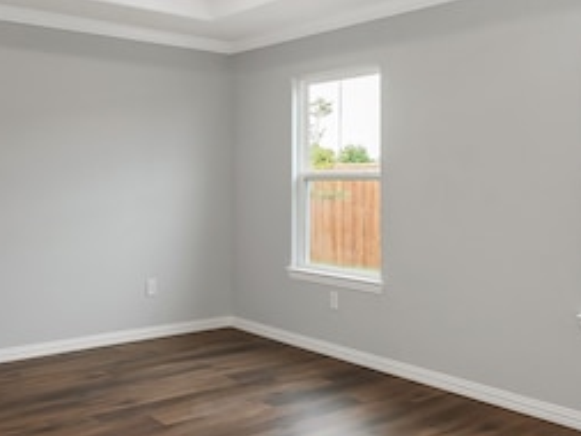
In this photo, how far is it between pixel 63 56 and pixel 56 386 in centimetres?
242

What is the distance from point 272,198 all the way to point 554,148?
2.50 m

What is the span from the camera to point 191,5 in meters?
5.16

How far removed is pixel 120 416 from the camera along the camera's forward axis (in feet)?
12.5

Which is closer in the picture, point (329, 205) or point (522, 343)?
point (522, 343)

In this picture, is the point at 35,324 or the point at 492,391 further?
the point at 35,324

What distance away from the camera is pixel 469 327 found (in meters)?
4.33

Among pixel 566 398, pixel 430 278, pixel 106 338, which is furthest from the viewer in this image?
pixel 106 338

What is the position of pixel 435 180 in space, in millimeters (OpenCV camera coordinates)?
(910, -239, 4521)

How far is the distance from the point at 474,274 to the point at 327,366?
4.25 feet

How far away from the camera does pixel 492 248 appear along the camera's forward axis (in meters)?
4.21

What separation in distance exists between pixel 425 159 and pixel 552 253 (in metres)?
1.03

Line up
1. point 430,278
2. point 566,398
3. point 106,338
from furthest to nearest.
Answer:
point 106,338, point 430,278, point 566,398

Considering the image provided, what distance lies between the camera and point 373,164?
5050 mm

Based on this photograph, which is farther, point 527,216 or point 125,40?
point 125,40

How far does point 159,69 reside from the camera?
568 centimetres

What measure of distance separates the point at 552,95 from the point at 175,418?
2.72m

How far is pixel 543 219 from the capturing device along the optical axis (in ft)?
13.0

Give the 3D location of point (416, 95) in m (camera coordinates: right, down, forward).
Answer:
(0.81, -0.80, 4.61)

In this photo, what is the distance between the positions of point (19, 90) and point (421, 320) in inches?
127

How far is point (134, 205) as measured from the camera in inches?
218

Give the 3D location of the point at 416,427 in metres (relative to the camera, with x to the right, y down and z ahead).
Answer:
(0.66, 1.12, 3.74)

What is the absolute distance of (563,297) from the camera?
12.7 feet
